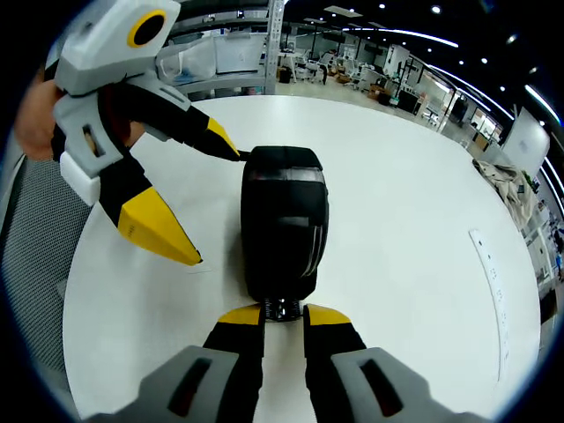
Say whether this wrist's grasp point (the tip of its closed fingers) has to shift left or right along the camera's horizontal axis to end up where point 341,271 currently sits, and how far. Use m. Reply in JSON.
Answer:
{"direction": "right", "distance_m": 0.043}

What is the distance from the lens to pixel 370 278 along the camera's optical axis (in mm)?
145

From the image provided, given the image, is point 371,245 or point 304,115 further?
point 304,115

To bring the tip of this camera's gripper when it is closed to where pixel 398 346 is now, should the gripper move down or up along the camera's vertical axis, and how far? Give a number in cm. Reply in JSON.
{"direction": "down", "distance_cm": 4.6}

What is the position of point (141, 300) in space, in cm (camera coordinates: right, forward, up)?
(-12.1, 11.1, -6.9)

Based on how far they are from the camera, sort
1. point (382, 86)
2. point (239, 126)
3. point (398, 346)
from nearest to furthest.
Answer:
point (398, 346) → point (239, 126) → point (382, 86)

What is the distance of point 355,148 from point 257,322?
28.6cm

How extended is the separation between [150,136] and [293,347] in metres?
0.404

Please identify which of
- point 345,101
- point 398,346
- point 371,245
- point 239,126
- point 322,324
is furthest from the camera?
point 345,101

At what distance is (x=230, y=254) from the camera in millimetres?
149

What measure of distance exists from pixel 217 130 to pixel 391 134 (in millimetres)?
391

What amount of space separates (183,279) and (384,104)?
14.662 feet

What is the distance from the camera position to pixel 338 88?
10.744 feet

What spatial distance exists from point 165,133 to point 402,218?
0.864 feet

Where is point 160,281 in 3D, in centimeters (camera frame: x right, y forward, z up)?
(-10.4, 12.5, -5.4)

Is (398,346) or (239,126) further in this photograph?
(239,126)

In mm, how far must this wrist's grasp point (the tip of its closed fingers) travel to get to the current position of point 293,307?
16

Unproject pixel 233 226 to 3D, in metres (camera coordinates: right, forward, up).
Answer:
(-0.048, 0.165, -0.008)

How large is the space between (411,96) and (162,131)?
5.120 meters

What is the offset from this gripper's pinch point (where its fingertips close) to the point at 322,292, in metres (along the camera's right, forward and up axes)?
(0.025, 0.011, 0.003)

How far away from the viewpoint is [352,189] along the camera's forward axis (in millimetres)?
211

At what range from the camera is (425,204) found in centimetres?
21.5

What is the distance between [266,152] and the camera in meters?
0.098

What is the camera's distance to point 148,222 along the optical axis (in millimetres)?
68

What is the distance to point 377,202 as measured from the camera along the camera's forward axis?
0.204 m

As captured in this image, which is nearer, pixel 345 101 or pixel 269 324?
pixel 269 324

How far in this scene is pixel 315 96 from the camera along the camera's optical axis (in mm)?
2586
